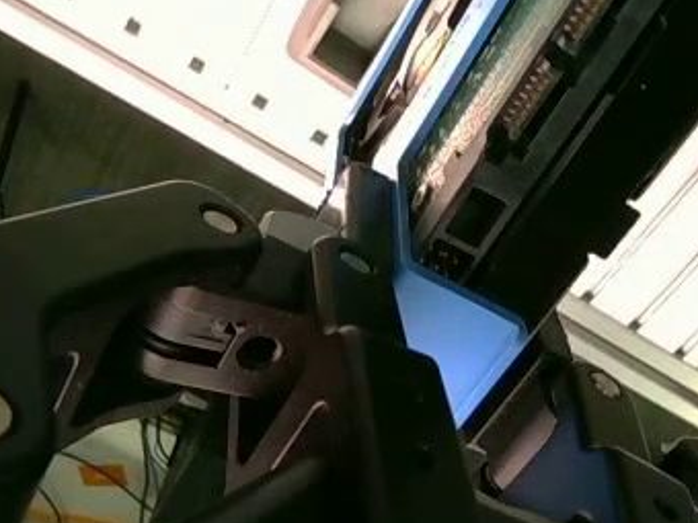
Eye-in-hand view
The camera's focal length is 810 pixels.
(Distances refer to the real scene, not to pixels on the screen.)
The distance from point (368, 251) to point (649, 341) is 44.9 cm.
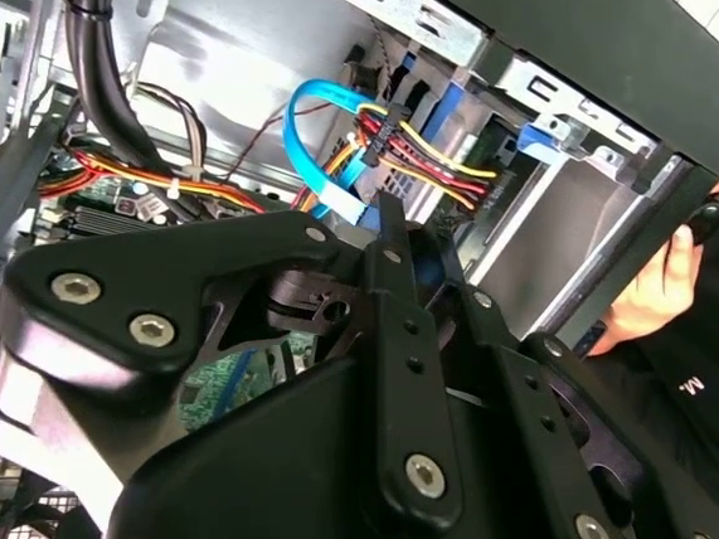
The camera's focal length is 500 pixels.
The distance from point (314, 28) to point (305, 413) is 27.2 cm.
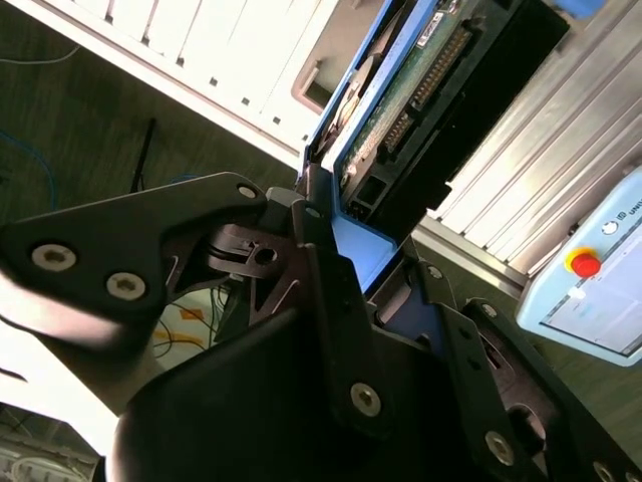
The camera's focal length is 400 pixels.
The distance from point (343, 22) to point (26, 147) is 143.2 cm.
